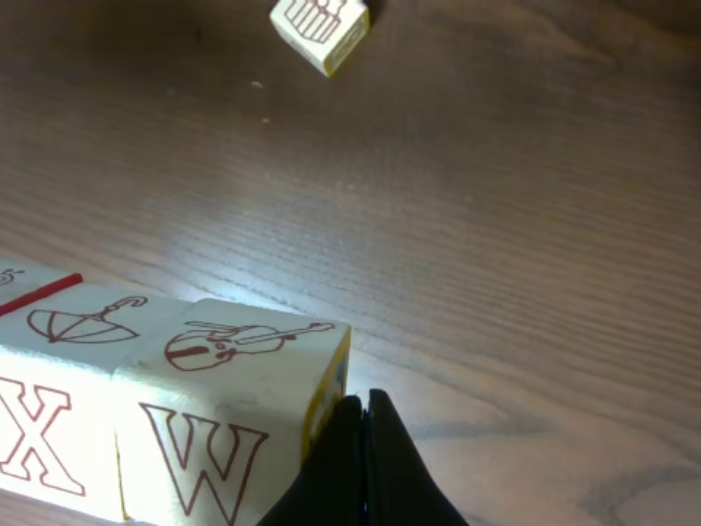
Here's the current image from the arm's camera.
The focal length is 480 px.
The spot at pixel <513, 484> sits 25.1 cm from the camera.
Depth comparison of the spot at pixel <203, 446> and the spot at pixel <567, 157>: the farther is the spot at pixel <567, 157>.
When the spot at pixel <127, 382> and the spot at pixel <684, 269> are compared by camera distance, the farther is the spot at pixel <684, 269>.
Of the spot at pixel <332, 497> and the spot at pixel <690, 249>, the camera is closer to the spot at pixel <332, 497>.
